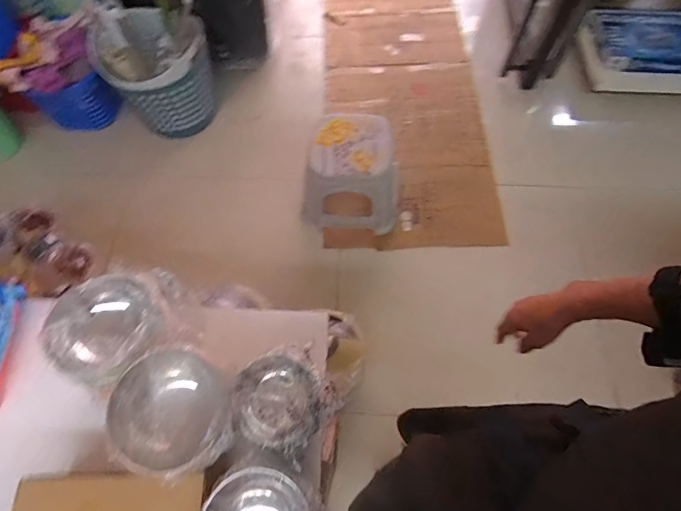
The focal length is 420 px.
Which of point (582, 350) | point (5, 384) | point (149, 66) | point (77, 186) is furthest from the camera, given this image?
point (77, 186)

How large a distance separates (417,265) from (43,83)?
1480 mm

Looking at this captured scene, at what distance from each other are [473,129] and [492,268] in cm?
57.4

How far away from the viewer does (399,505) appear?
590mm

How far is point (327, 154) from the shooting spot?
50.51 inches

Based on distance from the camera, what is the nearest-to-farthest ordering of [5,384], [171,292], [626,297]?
1. [626,297]
2. [5,384]
3. [171,292]

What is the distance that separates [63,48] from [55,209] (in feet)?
2.094

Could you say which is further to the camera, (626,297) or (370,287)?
(370,287)

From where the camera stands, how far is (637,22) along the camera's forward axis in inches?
64.13

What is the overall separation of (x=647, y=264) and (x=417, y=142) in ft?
2.832

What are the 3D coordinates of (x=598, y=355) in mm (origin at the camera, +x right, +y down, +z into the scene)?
(781, 301, 1329)

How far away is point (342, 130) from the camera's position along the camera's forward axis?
4.303ft

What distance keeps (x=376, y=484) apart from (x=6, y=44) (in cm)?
197.6

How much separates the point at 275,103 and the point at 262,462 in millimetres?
1537

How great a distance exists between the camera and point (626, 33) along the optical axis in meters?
1.625

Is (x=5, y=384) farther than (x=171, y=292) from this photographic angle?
No

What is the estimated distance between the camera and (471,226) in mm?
1472

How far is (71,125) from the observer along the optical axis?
163.0cm

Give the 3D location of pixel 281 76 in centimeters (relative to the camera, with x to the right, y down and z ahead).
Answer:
(-25.7, -77.5, 178.3)

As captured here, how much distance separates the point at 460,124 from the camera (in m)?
1.680

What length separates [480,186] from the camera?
148.7 cm

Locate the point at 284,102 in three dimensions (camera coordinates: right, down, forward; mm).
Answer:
(-242, -667, 1792)

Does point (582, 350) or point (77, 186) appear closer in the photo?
point (582, 350)
